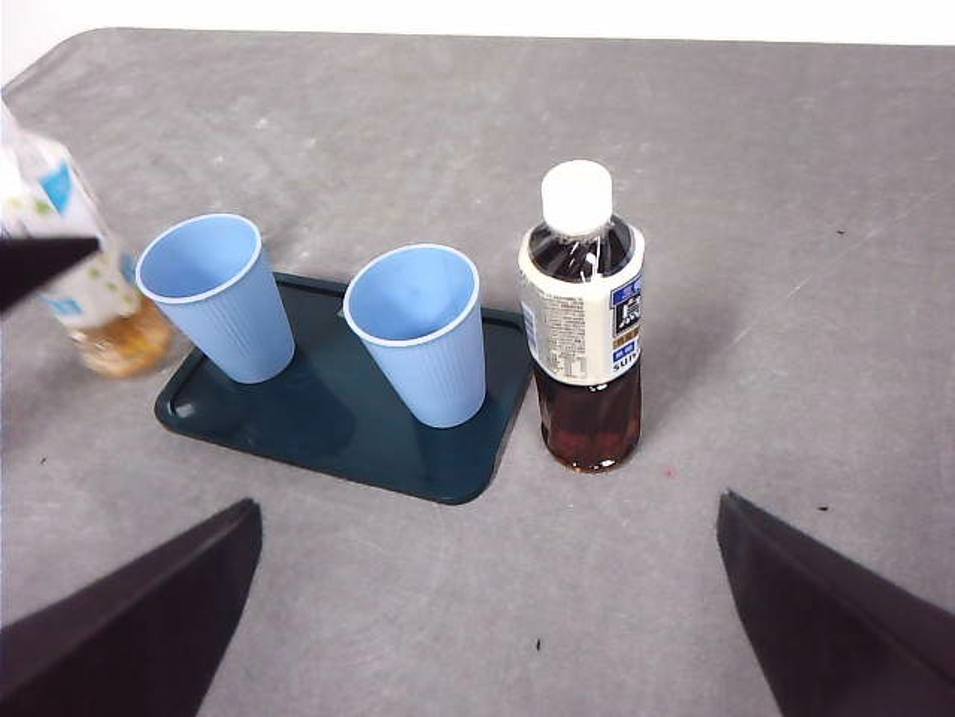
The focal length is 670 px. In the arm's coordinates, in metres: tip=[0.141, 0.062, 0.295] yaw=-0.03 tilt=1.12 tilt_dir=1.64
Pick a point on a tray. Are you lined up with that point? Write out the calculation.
Tray: at (358, 433)
Spot straight below the gripper: below the image
Gap right in the image ≈ -0.142 m
Gap up in the image ≈ 0.212 m
Image right, in the arm's axes = (cos(yaw), sin(yaw)) = (cos(-0.03), sin(-0.03)) = (1.000, -0.030)
Image up, in the arm's axes = (-sin(yaw), cos(yaw)) = (0.030, 1.000)
Move = gap right · image right + gap up · image up = -0.142 · (1.000, -0.030) + 0.212 · (0.030, 1.000) = (-0.136, 0.216) m
New position = tip + move = (0.141, 0.062) + (-0.136, 0.216) = (0.005, 0.278) m
Distance to move = √((-0.136)² + 0.216²) = 0.255 m
Lined up (within 0.02 m)? 0.255 ≥ 0.02, so no
